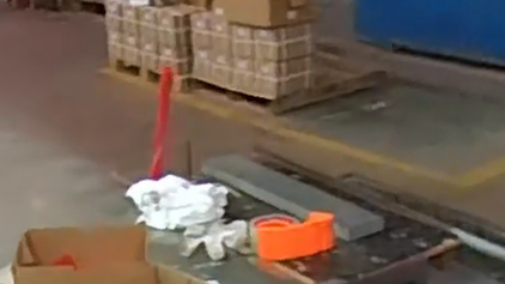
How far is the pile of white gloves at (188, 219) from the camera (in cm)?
155.5
